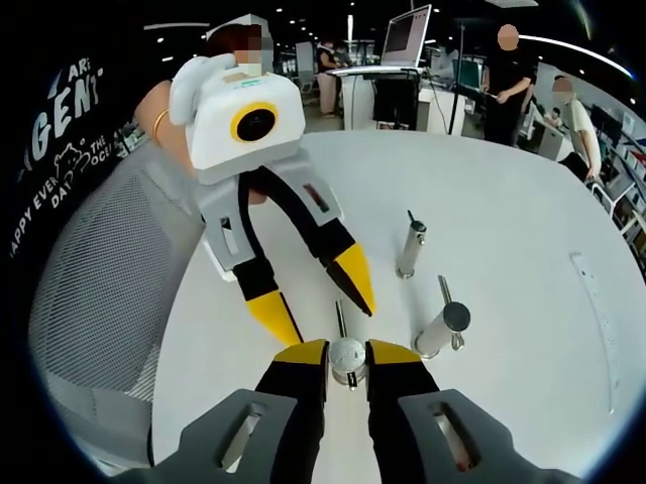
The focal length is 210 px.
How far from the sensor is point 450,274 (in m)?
0.195

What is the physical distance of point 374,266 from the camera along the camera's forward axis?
209 millimetres

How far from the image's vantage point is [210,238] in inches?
4.51

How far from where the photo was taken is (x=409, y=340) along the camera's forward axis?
157mm

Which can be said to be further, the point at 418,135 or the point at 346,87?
the point at 346,87

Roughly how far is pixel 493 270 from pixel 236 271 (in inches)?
9.70

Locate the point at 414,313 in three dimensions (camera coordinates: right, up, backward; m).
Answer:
(0.069, -0.058, -0.173)

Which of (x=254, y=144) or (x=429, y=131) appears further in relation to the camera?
(x=429, y=131)

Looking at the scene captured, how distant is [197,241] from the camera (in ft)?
0.910

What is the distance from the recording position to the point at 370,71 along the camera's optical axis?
0.427 m

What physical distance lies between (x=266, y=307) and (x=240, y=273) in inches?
0.97

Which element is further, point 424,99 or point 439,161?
point 424,99

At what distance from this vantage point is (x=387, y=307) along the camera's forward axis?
0.180 meters

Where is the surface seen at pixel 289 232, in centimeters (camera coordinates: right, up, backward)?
(-5.6, 1.7, -25.0)

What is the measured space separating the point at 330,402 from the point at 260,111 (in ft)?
0.633

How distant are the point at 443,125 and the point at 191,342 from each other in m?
2.214

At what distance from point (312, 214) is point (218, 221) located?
6.2 centimetres

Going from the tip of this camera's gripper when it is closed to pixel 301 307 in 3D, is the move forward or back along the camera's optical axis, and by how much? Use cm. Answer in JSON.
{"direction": "forward", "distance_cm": 6.0}

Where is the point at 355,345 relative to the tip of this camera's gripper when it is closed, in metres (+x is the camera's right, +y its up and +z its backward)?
(0.006, 0.011, 0.024)

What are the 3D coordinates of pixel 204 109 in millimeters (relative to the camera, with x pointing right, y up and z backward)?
(-64, 67, -73)

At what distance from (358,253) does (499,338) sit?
6.25 inches

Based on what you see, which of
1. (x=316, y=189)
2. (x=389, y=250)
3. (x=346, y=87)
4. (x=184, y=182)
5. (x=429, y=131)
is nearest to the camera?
(x=316, y=189)

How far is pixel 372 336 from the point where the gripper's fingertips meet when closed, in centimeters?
4.8

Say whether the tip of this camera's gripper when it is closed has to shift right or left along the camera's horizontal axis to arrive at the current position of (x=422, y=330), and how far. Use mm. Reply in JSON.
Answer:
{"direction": "right", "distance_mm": 69}

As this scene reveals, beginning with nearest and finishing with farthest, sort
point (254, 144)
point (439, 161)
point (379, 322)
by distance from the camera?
point (254, 144), point (379, 322), point (439, 161)

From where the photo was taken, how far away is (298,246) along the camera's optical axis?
0.234m

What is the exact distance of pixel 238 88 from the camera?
0.248 ft
